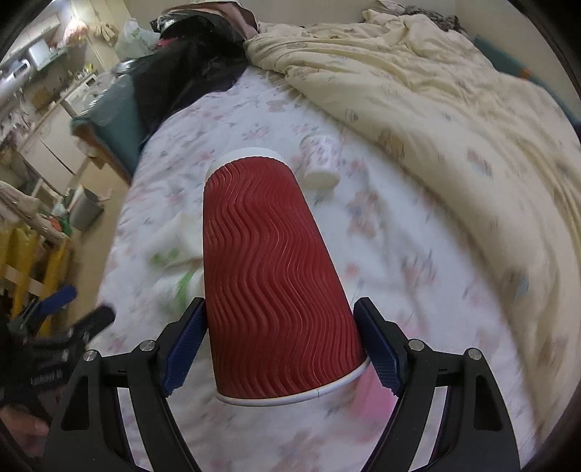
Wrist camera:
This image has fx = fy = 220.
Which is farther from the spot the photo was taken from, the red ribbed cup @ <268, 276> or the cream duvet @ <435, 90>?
cream duvet
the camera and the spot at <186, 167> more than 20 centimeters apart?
Yes
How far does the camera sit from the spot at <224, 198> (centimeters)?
11.5
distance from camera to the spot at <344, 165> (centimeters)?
35.1
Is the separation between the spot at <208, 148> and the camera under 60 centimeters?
Yes
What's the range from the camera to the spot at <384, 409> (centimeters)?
19.0
